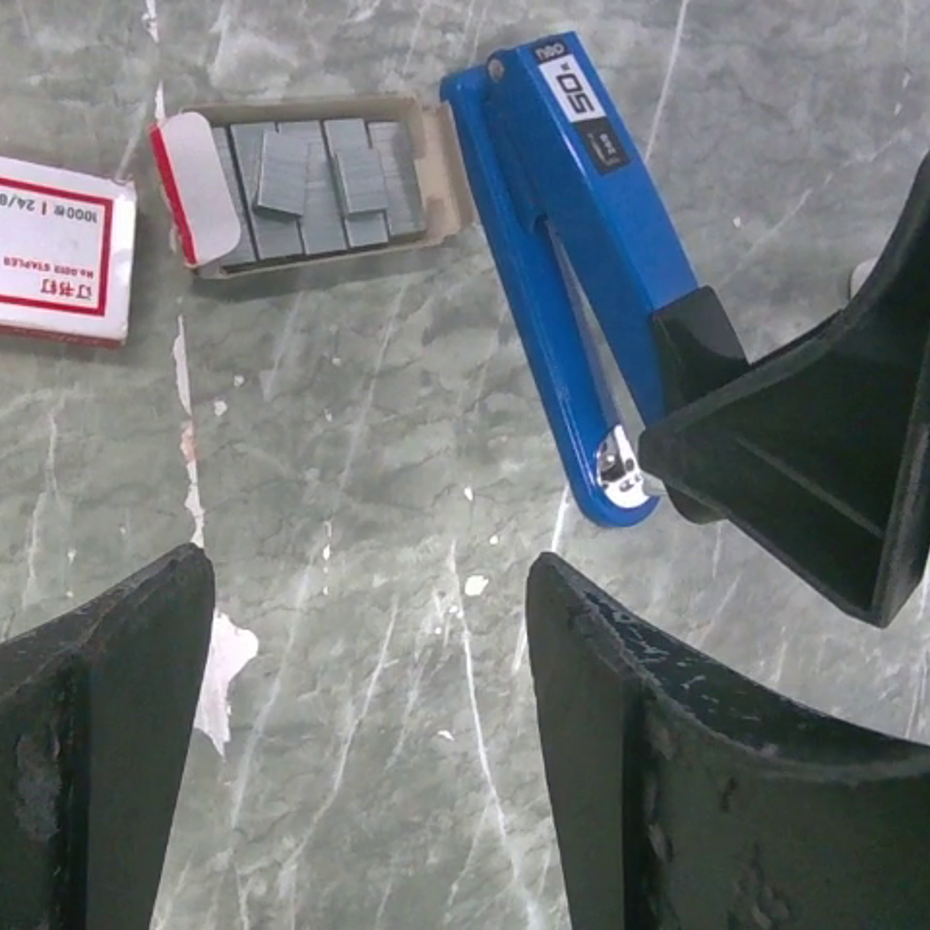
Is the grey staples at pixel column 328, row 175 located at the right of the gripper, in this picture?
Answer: No.
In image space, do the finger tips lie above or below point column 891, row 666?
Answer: The finger tips appear above point column 891, row 666 in the picture.
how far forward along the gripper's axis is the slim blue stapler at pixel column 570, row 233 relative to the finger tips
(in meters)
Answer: Roughly 0.123 meters.
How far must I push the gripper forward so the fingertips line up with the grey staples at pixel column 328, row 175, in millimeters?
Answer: 124 millimeters forward.
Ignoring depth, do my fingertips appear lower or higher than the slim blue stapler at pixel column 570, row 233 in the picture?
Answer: In the picture, the fingertips appear lower than the slim blue stapler at pixel column 570, row 233.
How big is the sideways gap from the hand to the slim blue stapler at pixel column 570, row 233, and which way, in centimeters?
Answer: Probably 5.3 centimeters right.
